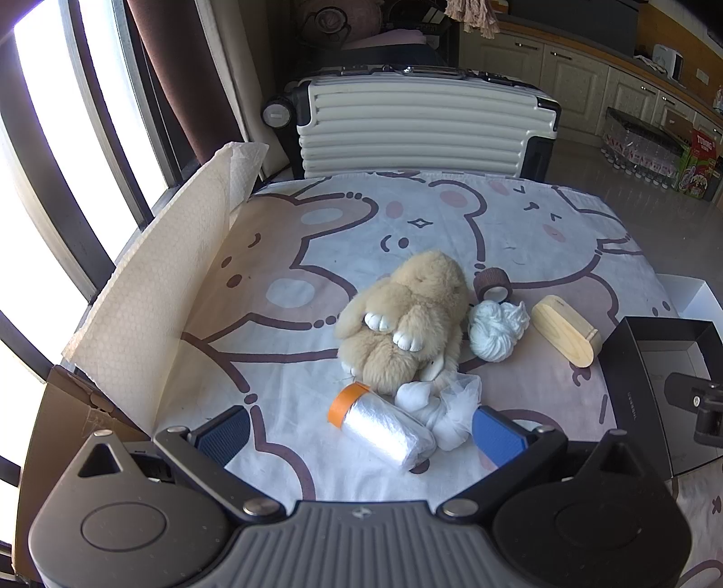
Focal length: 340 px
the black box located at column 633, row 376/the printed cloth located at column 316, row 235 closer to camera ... The black box
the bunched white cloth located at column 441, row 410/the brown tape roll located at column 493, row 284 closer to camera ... The bunched white cloth
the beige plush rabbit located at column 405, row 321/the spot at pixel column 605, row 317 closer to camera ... The beige plush rabbit located at column 405, row 321
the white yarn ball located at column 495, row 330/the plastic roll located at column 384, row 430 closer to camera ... The plastic roll
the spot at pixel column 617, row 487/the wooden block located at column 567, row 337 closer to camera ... The spot at pixel column 617, row 487
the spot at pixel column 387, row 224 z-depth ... 48.7 cm
